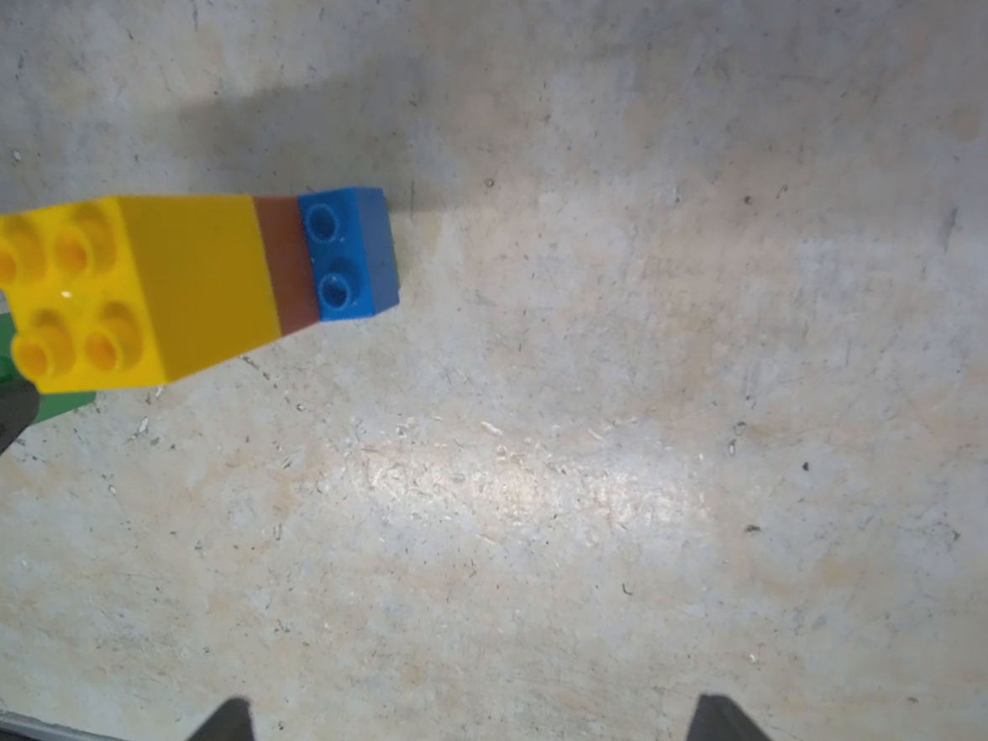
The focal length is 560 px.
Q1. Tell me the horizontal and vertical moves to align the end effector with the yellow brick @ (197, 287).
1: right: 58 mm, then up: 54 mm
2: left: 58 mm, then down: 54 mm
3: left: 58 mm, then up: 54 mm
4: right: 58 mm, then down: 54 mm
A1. 3

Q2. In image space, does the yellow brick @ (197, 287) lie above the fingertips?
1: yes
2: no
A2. 1

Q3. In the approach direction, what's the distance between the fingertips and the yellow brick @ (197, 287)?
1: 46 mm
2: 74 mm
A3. 1

